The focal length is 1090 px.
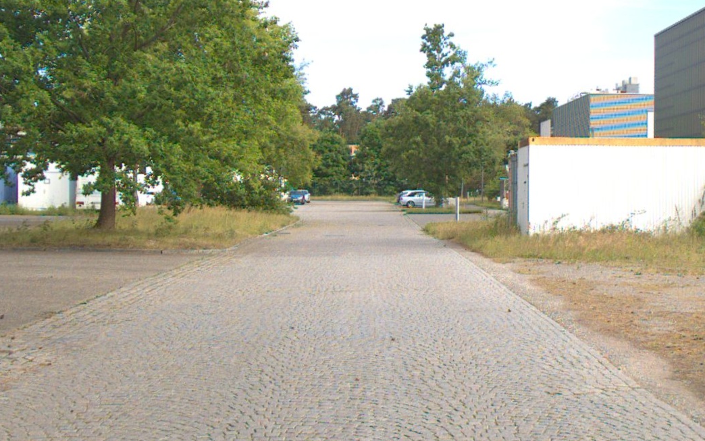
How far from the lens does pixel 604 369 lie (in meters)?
9.51

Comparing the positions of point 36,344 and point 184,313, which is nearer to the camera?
point 36,344

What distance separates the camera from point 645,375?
9.07 meters

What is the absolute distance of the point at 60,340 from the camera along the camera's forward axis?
11727 millimetres

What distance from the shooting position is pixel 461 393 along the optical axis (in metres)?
8.27

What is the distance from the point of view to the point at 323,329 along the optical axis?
1208cm

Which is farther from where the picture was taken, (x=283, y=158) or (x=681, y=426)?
(x=283, y=158)

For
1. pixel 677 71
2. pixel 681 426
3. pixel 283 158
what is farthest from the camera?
pixel 677 71

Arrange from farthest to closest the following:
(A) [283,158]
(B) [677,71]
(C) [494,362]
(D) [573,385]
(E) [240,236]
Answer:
1. (B) [677,71]
2. (A) [283,158]
3. (E) [240,236]
4. (C) [494,362]
5. (D) [573,385]

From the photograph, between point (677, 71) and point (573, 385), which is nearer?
point (573, 385)

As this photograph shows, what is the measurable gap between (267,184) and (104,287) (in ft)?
126

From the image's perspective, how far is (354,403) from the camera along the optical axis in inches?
311

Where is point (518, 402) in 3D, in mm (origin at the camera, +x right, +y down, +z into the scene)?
(1211, 1262, 7912)

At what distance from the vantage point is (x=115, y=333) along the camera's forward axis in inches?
477

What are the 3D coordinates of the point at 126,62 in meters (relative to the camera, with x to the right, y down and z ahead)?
(-5.97, -4.00, 29.03)

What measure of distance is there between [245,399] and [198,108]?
64.8ft

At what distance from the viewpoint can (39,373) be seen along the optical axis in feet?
31.3

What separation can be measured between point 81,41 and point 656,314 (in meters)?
19.3

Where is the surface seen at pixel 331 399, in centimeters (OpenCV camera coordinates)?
(-15, 125, 803)

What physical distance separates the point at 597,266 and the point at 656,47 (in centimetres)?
4626

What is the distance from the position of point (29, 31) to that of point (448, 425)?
77.7 feet

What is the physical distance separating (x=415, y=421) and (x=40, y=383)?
3427mm

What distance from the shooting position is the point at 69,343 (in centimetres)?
1143
